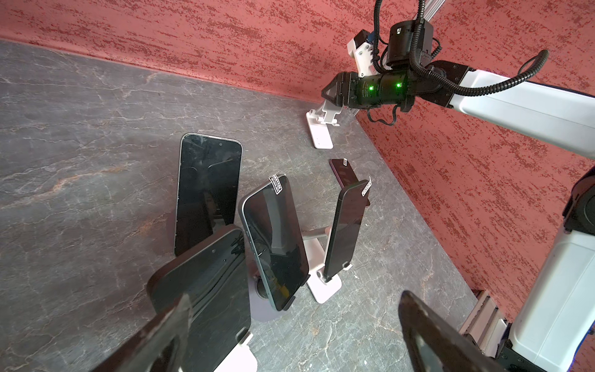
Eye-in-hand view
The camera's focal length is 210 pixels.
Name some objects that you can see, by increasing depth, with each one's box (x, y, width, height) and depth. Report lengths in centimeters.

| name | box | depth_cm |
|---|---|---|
| black smartphone | [147, 224, 104, 148] | 16.1 |
| black smartphone | [238, 175, 71, 136] | 22.6 |
| black smartphone | [174, 133, 68, 123] | 25.3 |
| black smartphone | [323, 180, 48, 101] | 29.5 |
| white phone stand | [302, 227, 40, 77] | 36.0 |
| black smartphone | [329, 159, 41, 47] | 57.6 |
| white phone stand | [306, 100, 36, 49] | 58.1 |

